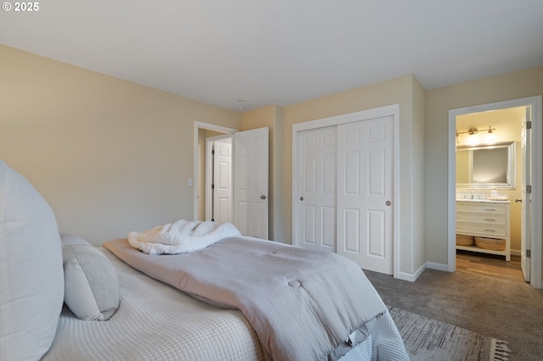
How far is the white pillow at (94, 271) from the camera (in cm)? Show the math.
Edges: (81, 238), (86, 320)
Real span ≈ 32.1 cm
Span in pixels = sqrt((86 - 81)^2 + (320 - 238)^2) = 82 px
Focal length ≈ 250 px
Depth = focal length * real span / span in pixels = 250 * 32.1 / 82 = 97.9 cm
